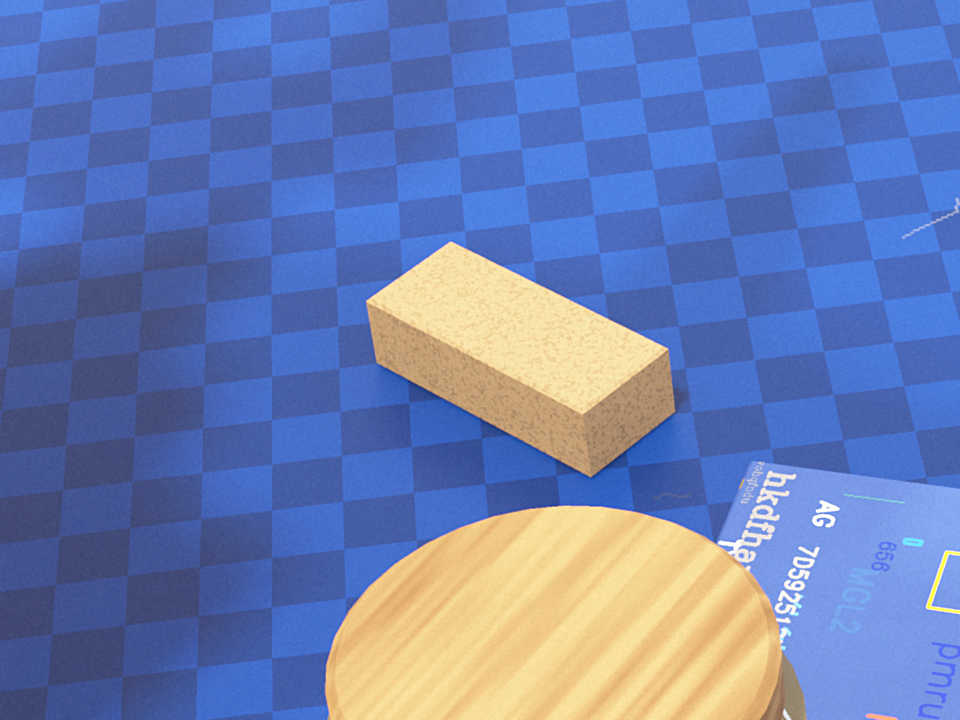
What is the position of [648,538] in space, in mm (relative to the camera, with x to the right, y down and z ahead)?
(30, 32, 591)

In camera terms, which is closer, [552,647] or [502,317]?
[552,647]

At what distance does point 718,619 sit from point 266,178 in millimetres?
333

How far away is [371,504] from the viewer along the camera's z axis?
76.6 centimetres

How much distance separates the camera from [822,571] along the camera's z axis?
2.272ft

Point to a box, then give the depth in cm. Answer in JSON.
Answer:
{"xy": [522, 357], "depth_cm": 76.9}

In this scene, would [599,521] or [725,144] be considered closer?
[599,521]

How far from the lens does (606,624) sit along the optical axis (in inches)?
22.61

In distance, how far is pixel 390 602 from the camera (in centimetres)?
58.5

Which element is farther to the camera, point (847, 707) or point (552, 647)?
point (847, 707)

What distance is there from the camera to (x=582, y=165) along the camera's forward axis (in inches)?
33.99

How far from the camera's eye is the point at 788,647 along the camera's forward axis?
26.60 inches

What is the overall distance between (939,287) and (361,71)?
0.626ft

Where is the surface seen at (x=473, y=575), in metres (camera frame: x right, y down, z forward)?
(-0.001, 0.039, 0.588)

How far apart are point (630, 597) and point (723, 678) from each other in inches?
1.06

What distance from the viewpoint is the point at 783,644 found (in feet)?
2.22

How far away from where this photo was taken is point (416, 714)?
0.56 meters
